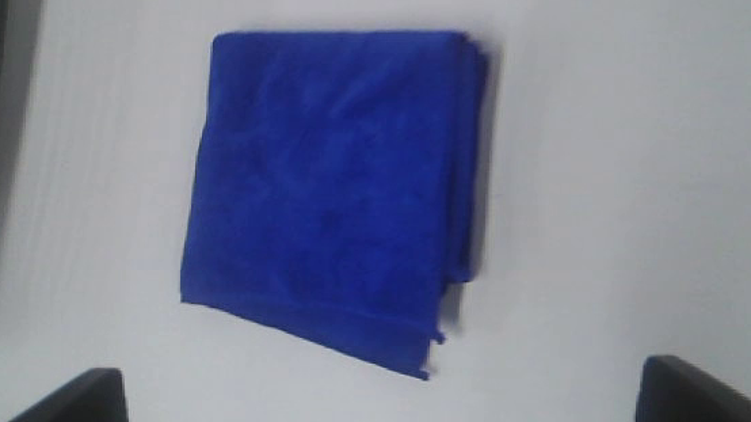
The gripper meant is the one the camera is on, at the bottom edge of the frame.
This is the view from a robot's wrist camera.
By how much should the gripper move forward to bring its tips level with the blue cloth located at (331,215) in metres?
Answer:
0.249
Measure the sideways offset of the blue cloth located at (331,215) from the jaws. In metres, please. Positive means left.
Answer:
0.019
